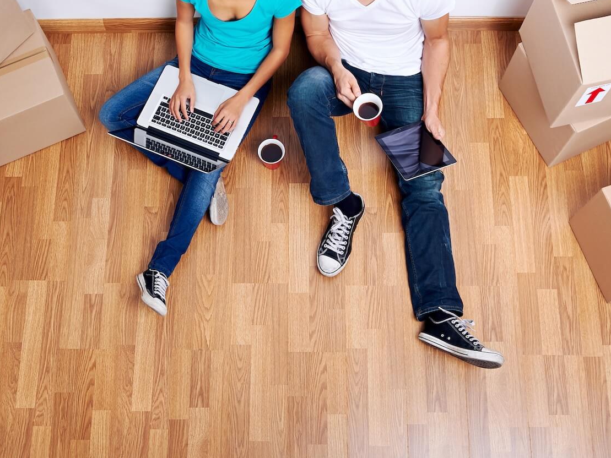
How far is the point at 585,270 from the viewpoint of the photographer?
2110 mm

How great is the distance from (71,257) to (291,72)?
92 cm

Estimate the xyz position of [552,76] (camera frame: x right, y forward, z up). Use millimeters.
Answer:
(668, 1875, 416)

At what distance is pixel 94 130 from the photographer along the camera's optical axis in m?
2.16

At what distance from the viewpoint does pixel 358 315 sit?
80.7 inches

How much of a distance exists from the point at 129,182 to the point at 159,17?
22.6 inches

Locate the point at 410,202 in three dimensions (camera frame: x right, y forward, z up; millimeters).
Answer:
(311, 2052, 80)

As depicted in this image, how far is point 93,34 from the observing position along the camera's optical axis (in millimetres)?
2256

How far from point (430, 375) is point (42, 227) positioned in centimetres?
125

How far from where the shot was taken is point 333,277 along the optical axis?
6.79 ft

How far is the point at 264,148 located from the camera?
2025mm

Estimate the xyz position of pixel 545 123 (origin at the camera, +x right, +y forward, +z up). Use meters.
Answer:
(0.72, 2.08, 0.32)

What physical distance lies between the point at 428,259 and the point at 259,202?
0.54m

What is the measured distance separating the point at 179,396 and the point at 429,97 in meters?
1.12

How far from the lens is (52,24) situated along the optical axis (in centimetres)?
222

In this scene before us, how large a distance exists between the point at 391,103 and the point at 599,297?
844 mm

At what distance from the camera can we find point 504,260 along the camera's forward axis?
212cm

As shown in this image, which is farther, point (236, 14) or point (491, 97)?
point (491, 97)

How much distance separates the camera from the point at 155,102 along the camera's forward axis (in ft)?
6.36
